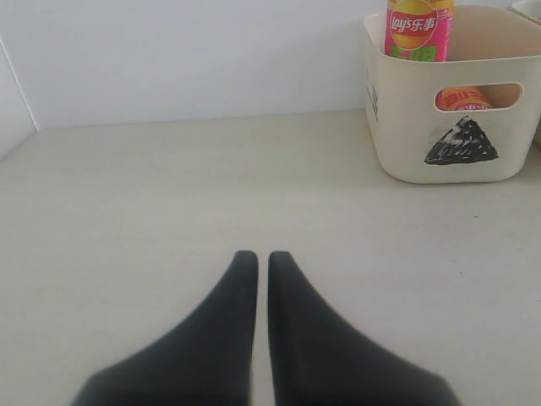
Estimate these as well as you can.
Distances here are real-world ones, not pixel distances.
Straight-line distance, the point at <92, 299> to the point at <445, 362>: 0.266 meters.
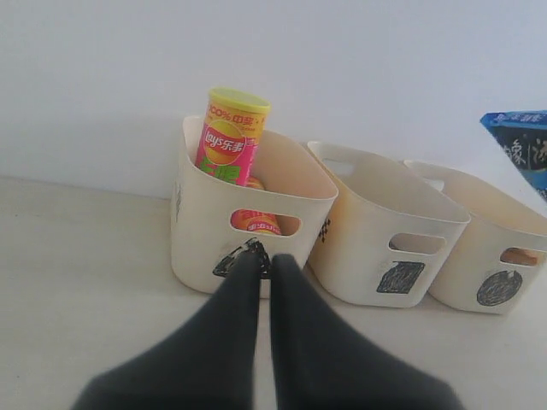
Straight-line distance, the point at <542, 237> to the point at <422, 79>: 0.277 meters.
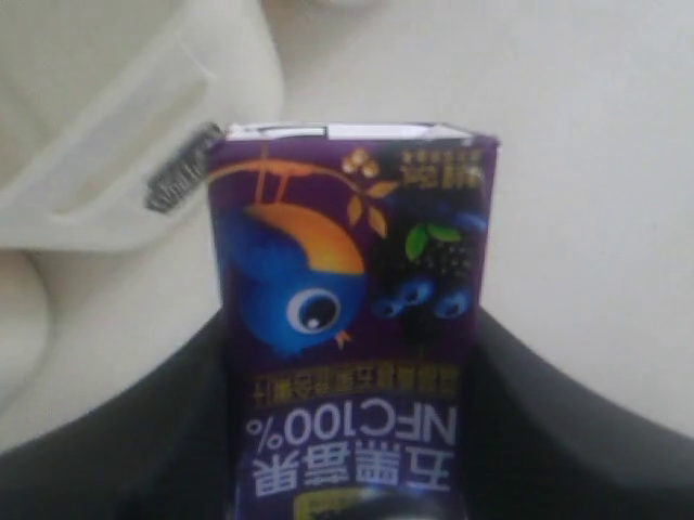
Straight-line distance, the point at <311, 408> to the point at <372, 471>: 0.017 meters.
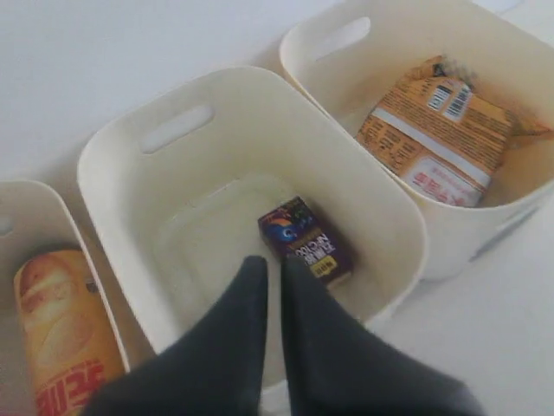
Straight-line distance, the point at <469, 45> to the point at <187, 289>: 0.340 meters.
